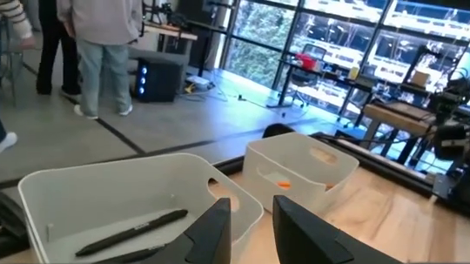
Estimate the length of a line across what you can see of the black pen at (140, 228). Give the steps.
Real span ~ 13.9 cm
Opposite edges: (76, 255), (187, 210)
Span in pixels = sqrt((187 - 76)**2 + (255 - 210)**2) = 120 px
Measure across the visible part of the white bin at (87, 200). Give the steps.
Real span ~ 10.1 cm
Opposite edges: (139, 159), (142, 248)
Span in pixels = sqrt((142 - 139)**2 + (248 - 159)**2) = 89 px
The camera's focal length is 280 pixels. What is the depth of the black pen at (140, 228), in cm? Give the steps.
Depth = focal length * real span / span in pixels = 280 * 13.9 / 120 = 32.4 cm
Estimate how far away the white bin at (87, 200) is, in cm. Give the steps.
Depth = focal length * real span / span in pixels = 280 * 10.1 / 89 = 31.8 cm
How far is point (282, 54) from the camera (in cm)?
466.0
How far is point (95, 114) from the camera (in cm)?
263.1
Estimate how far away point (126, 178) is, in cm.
32.4
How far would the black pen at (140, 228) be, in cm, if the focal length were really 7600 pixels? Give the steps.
Depth = focal length * real span / span in pixels = 7600 * 13.9 / 120 = 880.3 cm
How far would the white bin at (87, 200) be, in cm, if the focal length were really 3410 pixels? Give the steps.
Depth = focal length * real span / span in pixels = 3410 * 10.1 / 89 = 387.0 cm
